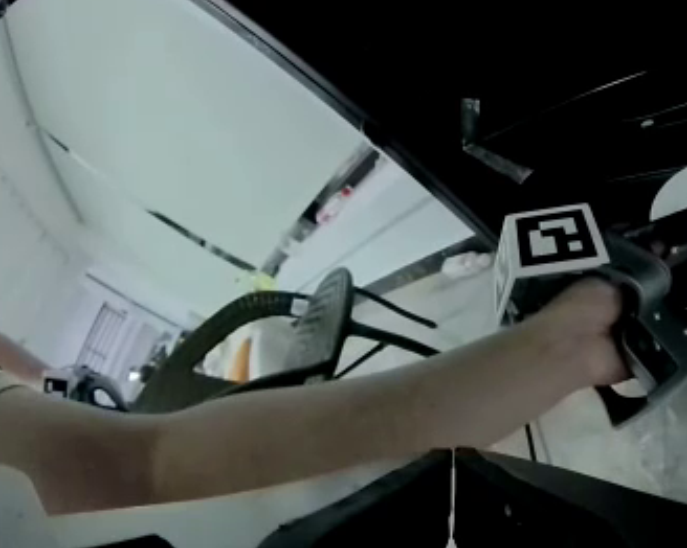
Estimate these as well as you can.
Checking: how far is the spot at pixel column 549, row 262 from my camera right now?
~16.8 cm
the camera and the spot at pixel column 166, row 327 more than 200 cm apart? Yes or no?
Yes
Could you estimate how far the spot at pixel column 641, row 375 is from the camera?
~12.4 cm
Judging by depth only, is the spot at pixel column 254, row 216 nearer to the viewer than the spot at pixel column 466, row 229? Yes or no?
No
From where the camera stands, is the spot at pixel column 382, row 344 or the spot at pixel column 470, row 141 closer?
The spot at pixel column 470, row 141
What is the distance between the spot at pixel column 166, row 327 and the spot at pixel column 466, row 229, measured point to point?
~490.0 cm
